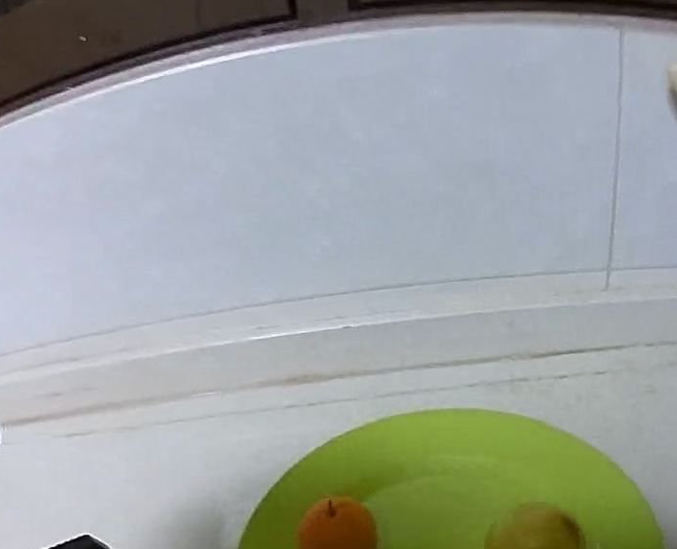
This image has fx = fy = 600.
Question: Are the camera and point (290, 139) less than 17cm apart?
Answer: No.

Question: Point (393, 374) — depth in cm? Tell me briefly.
Answer: The depth at point (393, 374) is 43.8cm.

Question: How far is point (190, 407) away from point (312, 392) in cm? Use a full sentence.
Answer: The direct distance between point (190, 407) and point (312, 392) works out to 9.9cm.

Question: Depth estimate for point (85, 278), please. [cm] Tell me briefly.
Answer: The distance from the camera to point (85, 278) is 44.0cm.

Question: distance camera point (312, 392)
[cm] Tell me briefly.
Answer: Point (312, 392) sits 43.9cm from the camera.

Question: Which is the far one, point (190, 407) or point (145, 486)? Use a full sentence.
Answer: Of point (190, 407) and point (145, 486), the more distant from the viewpoint is point (190, 407).

Question: Give the depth of point (127, 254) relative to the camera. [cm] Tell me briefly.
Answer: From the lens, point (127, 254) is about 43.1cm away.

